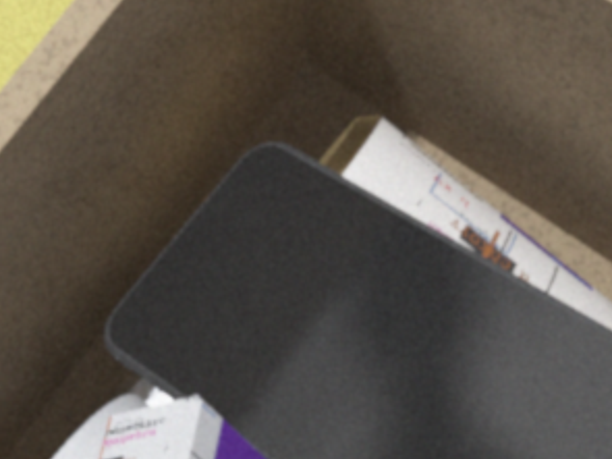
- Depth order question: does the spot at (428, 109) come after the spot at (113, 165) going away from the camera? Reply YES or NO.
= YES
- Let me know the depth of the phone located at (405, 383). Use centimetres.
= 40.4
- So how far away from us is the spot at (403, 327) in this picture, in centimetres?
= 41.2
- Report the depth value at the spot at (548, 148). Use centimetres.
= 50.7
- what is distance between the spot at (113, 165) and the spot at (428, 109)
Use centimetres.
= 11.6
